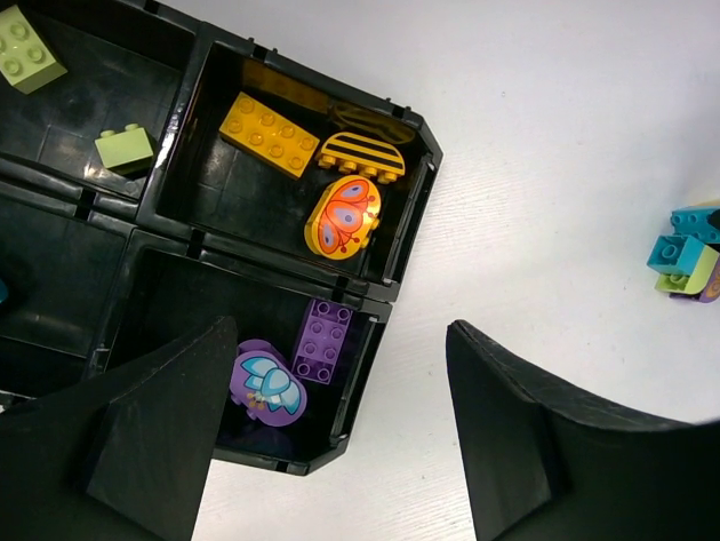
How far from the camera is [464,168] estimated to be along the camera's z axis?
376 millimetres

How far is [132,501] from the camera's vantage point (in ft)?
0.268

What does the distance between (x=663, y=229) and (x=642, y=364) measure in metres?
0.130

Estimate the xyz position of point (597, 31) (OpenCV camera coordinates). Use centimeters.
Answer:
(21.0, -21.1, 39.6)

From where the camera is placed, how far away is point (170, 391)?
9.9 centimetres

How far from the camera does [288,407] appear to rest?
31.7 cm

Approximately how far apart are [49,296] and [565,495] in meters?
0.348

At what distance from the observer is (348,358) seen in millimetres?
326

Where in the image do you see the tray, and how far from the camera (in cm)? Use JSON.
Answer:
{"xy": [428, 177], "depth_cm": 33.6}

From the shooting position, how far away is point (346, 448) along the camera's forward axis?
1.203ft

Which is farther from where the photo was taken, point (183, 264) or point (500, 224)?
point (500, 224)

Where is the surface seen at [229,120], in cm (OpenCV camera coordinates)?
(-8.9, -10.1, 30.2)

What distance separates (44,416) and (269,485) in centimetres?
32.5

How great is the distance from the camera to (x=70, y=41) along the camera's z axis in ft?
0.989

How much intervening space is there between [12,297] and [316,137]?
0.785ft

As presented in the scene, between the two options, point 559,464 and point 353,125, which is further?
point 353,125

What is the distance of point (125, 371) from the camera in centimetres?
9.6

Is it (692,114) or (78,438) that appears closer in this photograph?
(78,438)
